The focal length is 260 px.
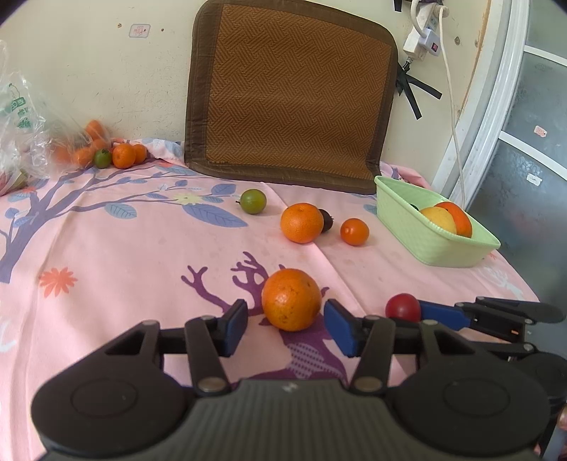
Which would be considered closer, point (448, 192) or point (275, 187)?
point (275, 187)

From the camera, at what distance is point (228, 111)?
379 mm

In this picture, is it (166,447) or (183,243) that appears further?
(183,243)

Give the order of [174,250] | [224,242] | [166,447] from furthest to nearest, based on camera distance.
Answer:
1. [224,242]
2. [174,250]
3. [166,447]

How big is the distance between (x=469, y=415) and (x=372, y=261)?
0.729 ft

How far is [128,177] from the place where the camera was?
0.286 metres

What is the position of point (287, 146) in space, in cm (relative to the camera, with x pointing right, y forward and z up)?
(-0.4, 44.3, 17.2)

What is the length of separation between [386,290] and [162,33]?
0.463m

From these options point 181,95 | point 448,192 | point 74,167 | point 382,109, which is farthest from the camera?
point 448,192

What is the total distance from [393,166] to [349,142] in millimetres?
143

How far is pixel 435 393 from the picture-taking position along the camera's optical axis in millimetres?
50

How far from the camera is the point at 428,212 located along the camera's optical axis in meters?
0.275

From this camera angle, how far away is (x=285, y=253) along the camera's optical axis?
9.07 inches

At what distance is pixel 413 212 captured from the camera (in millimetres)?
272

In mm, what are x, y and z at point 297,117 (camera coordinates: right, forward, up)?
(12, 416, 217)

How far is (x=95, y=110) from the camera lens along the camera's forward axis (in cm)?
30.0

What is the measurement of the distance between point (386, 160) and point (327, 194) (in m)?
0.262

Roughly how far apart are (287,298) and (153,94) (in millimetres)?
391

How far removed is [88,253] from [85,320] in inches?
2.62

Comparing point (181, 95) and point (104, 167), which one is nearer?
point (104, 167)

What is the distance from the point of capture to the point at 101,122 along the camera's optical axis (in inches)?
12.55

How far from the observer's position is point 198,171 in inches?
14.11

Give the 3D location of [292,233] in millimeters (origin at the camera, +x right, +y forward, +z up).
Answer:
(2, 239, 9)
